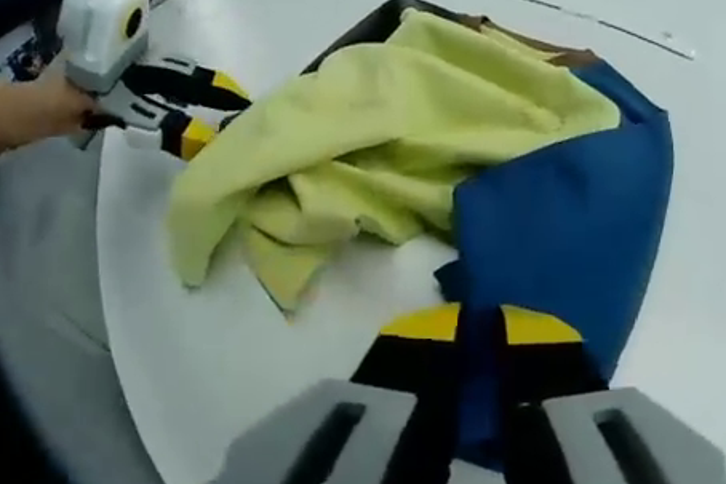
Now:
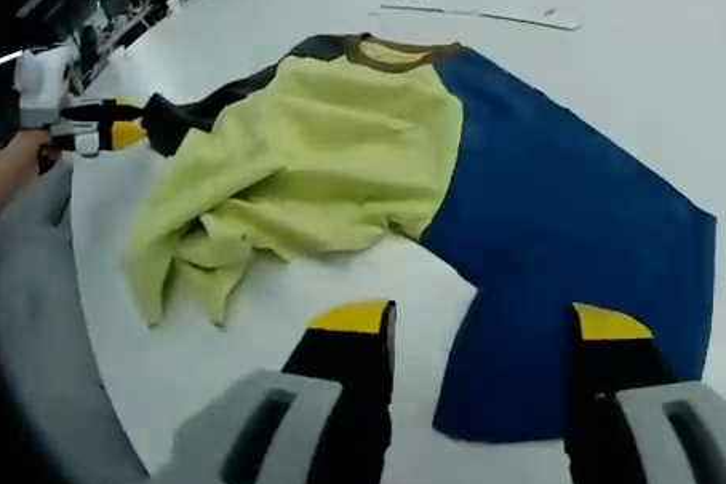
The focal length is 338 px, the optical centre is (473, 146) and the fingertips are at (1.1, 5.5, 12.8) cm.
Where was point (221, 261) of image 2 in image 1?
[309, 234]
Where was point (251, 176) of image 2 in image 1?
[365, 139]
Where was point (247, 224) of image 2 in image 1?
[348, 193]
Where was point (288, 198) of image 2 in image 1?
[402, 172]
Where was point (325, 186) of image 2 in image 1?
[445, 166]
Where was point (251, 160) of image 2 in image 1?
[369, 121]
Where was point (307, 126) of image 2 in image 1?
[441, 96]
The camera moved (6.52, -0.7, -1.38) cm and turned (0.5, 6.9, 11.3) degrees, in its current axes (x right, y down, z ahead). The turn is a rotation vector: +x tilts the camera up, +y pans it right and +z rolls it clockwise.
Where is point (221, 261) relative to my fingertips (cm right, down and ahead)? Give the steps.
In image 1: (309, 234)
Lens distortion: too large to triangulate
Depth ≈ 15.5 cm
Right of the camera ≈ -15.4 cm
Down from the camera ≈ 7.0 cm
From the fingertips = (right, down, depth) − fingertips = (-15.4, 7.0, 15.5) − (1.1, 5.5, 12.8) = (-16.5, 1.5, 2.7) cm
Between the fingers? no
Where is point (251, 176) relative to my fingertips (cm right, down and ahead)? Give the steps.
In image 1: (365, 139)
Lens distortion: too large to triangulate
Depth ≈ 18.7 cm
Right of the camera ≈ -14.6 cm
Down from the camera ≈ 2.0 cm
From the fingertips = (right, down, depth) − fingertips = (-14.6, 2.0, 18.7) − (1.1, 5.5, 12.8) = (-15.7, -3.5, 5.9) cm
Between the fingers? no
